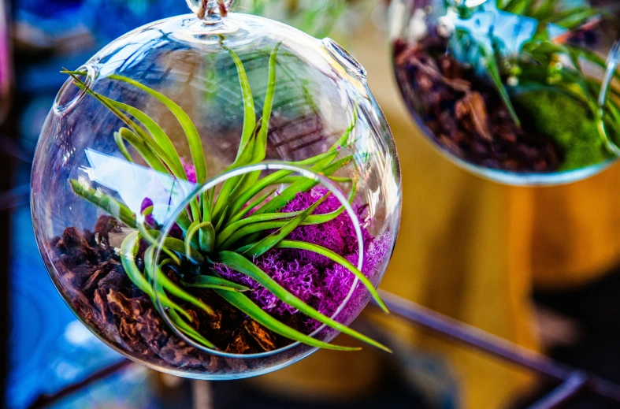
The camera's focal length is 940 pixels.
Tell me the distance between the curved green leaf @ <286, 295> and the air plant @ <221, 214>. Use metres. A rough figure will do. Close to 0.03m.
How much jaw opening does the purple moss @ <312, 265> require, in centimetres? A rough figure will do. I'd say 4cm.
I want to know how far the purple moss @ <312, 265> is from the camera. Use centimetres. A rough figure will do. About 25cm from the camera.
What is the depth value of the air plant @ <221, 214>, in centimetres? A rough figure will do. 25cm.
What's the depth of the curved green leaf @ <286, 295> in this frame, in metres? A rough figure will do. About 0.24m.
